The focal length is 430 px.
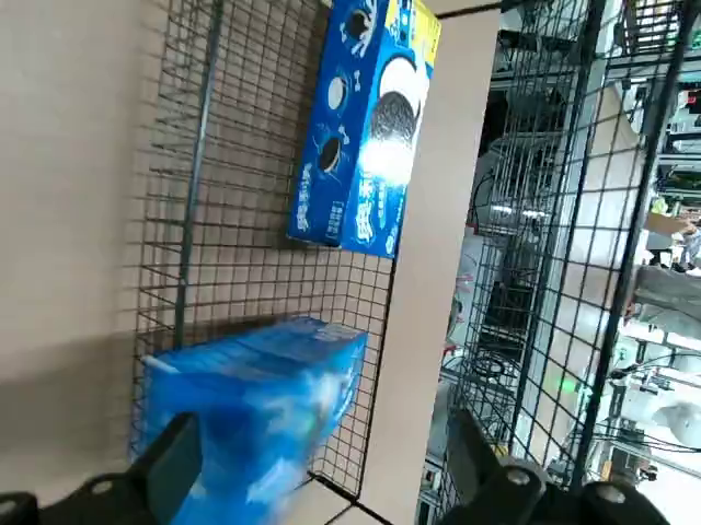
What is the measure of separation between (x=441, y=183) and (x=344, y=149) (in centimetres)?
24.5

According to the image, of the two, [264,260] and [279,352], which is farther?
[264,260]

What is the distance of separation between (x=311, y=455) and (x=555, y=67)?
1200 millimetres

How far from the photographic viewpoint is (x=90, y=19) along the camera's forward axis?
0.636 ft

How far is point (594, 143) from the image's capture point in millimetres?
1023

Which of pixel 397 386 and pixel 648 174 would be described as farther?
pixel 397 386

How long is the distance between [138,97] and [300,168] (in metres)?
0.110

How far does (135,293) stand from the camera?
0.233 m

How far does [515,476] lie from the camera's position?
0.095m

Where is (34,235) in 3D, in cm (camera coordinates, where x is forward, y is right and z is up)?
(19.2, -14.5, 1.3)

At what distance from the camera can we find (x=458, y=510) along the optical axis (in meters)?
0.080

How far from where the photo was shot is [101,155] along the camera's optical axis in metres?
0.208

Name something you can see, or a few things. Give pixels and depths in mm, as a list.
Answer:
- blue packet (251, 394): 170 mm

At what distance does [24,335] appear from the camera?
7.72 inches

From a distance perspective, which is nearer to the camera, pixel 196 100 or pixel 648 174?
pixel 648 174

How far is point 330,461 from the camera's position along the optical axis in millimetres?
398

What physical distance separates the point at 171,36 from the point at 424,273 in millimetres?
354

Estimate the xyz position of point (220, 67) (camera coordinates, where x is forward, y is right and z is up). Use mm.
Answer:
(247, -77, 116)
